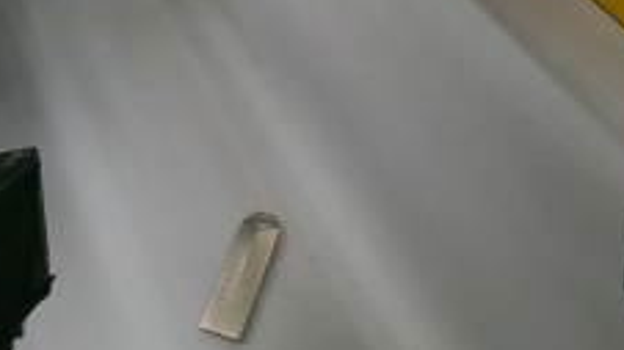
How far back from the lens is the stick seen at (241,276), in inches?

7.0 in

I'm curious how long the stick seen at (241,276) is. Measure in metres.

0.038 m

